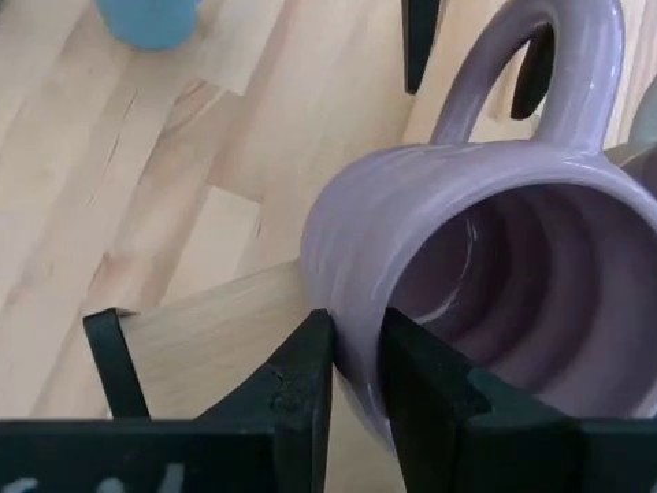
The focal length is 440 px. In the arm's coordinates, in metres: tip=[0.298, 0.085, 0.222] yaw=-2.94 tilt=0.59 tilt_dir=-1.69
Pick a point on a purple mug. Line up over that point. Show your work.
Purple mug: pixel (501, 237)
Going straight down, the gripper lands at: (359, 324)
Error right in the image ≈ 0.058 m
Error up in the image ≈ 0.030 m
Image right, in the arm's axes = (cos(yaw), sin(yaw)) = (cos(-2.94), sin(-2.94)) = (-0.980, -0.200)
Image up, in the arm's axes = (-sin(yaw), cos(yaw)) = (0.200, -0.980)
Move = error right × image right + error up × image up = 0.058 × (-0.980, -0.200) + 0.030 × (0.200, -0.980) = (-0.051, -0.041) m
New position = tip + move = (0.298, 0.085) + (-0.051, -0.041) = (0.247, 0.044) m
Length of the move = √((-0.051)² + (-0.041)²) = 0.065 m
Already lined up (within 0.02 m)? 0.065 ≥ 0.02, so no
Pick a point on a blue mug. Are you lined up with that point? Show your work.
Blue mug: pixel (151, 22)
Going straight down, the gripper lands at: (359, 324)
Error right in the image ≈ -0.092 m
Error up in the image ≈ 0.216 m
Image right, in the arm's axes = (cos(yaw), sin(yaw)) = (cos(-2.94), sin(-2.94)) = (-0.980, -0.200)
Image up, in the arm's axes = (-sin(yaw), cos(yaw)) = (0.200, -0.980)
Move = error right × image right + error up × image up = -0.092 × (-0.980, -0.200) + 0.216 × (0.200, -0.980) = (0.133, -0.193) m
New position = tip + move = (0.298, 0.085) + (0.133, -0.193) = (0.431, -0.108) m
Length of the move = √(0.133² + (-0.193)²) = 0.234 m
Lined up (within 0.02 m)? 0.234 ≥ 0.02, so no
